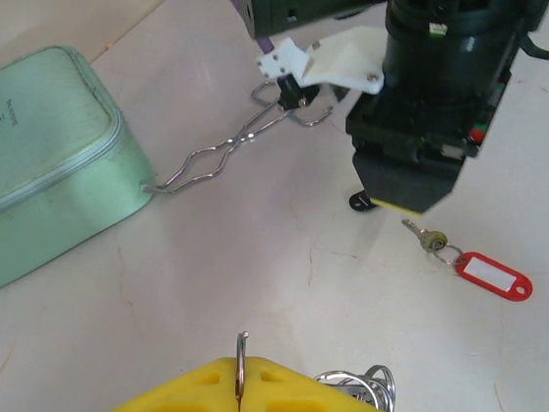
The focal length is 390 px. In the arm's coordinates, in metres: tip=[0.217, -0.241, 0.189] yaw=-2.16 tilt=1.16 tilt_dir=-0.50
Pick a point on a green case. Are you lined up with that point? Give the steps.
Green case: at (33, 164)
Spot straight below the gripper: below the image
Gap right in the image ≈ -0.189 m
Gap up in the image ≈ 0.220 m
Image right, in the arm's axes = (cos(yaw), sin(yaw)) = (cos(-2.16), sin(-2.16)) = (-0.556, -0.831)
Image up, in the arm's axes = (-sin(yaw), cos(yaw)) = (0.831, -0.556)
Move = gap right × image right + gap up × image up = -0.189 × (-0.556, -0.831) + 0.220 × (0.831, -0.556) = (0.288, 0.035) m
Target = tip + move = (0.217, -0.241) + (0.288, 0.035) = (0.505, -0.206) m
Length of the move = √(0.288² + 0.035²) = 0.290 m
Lined up (within 0.02 m)? 0.290 ≥ 0.02, so no
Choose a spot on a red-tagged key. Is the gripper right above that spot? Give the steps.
Red-tagged key: at (486, 272)
Spot straight below the gripper: below the image
Gap right in the image ≈ 0.144 m
Gap up in the image ≈ 0.121 m
Image right, in the arm's axes = (cos(yaw), sin(yaw)) = (cos(-2.16), sin(-2.16)) = (-0.556, -0.831)
Image up, in the arm's axes = (-sin(yaw), cos(yaw)) = (0.831, -0.556)
Move = gap right × image right + gap up × image up = 0.144 × (-0.556, -0.831) + 0.121 × (0.831, -0.556) = (0.020, -0.187) m
Target = tip + move = (0.217, -0.241) + (0.020, -0.187) = (0.237, -0.428) m
Length of the move = √(0.020² + (-0.187)²) = 0.188 m
Lined up (within 0.02 m)? 0.188 ≥ 0.02, so no
